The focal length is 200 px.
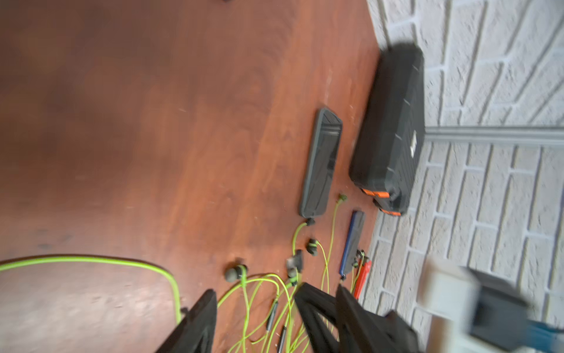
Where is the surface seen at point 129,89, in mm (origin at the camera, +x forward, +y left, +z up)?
(120, 90, 53)

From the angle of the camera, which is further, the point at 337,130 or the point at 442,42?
the point at 442,42

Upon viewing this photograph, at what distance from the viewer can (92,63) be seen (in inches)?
4.19

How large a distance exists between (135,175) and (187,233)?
0.058 m

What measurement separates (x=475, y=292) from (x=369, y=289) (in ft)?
2.198

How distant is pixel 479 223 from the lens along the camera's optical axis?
1.880ft

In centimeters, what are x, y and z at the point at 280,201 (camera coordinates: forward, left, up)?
(24.9, -0.3, -2.3)

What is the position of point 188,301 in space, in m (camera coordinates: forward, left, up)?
(0.172, 0.077, -0.097)

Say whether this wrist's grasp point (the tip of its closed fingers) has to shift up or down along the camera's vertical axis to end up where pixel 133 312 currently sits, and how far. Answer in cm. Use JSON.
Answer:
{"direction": "down", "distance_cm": 3.6}

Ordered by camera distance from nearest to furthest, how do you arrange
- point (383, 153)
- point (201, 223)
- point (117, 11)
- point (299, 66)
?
point (117, 11) < point (201, 223) < point (299, 66) < point (383, 153)

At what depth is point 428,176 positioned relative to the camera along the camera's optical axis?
26.16 inches

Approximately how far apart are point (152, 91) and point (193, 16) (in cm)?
6.0

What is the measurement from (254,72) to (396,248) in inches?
28.05

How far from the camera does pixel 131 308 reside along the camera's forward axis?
0.455 feet

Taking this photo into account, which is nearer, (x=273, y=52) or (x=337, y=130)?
(x=273, y=52)

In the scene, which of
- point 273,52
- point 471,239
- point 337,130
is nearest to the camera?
point 273,52

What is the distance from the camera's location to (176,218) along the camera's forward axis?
0.504 ft

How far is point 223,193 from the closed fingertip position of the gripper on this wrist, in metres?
0.109

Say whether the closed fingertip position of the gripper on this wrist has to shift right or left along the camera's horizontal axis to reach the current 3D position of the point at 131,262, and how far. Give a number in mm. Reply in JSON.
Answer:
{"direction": "left", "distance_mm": 99}

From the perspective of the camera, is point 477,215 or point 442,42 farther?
point 477,215

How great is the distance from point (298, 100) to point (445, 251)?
2.199 feet

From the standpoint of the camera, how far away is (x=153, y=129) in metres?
0.133

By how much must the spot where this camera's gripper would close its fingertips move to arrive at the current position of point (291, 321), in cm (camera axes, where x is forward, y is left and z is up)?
(22.0, -2.3, -15.8)

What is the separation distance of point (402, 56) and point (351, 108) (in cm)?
16.3

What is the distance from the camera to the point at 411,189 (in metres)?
0.615

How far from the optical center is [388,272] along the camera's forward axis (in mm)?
668

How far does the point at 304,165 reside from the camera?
0.914ft
